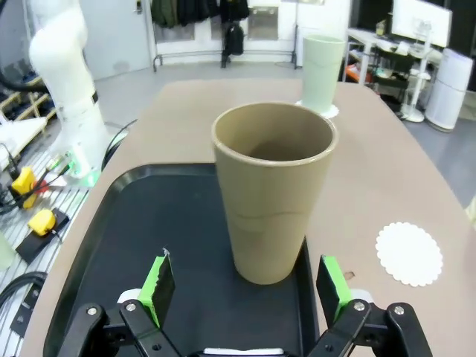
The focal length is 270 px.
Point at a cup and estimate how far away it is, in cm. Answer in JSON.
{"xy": [273, 148], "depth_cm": 23.0}
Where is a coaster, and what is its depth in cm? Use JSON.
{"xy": [409, 253], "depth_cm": 27.8}
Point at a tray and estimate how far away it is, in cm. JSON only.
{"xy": [158, 207], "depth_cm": 34.4}
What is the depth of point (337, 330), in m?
0.082
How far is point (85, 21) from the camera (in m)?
2.956
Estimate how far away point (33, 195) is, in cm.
55.8
